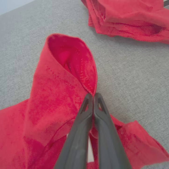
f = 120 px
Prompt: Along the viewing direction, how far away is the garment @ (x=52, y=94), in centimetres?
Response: The garment @ (x=52, y=94) sits about 13.0 centimetres away.

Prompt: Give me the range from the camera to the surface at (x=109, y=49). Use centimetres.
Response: Roughly 18.8 centimetres.

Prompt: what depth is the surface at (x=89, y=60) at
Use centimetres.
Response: It's about 13.3 centimetres away.

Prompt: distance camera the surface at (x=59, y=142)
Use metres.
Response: Estimated at 0.128 metres.

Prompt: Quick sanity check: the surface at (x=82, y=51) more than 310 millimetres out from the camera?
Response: no

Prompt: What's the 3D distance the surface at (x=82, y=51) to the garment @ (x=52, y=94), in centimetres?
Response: roughly 5.9 centimetres

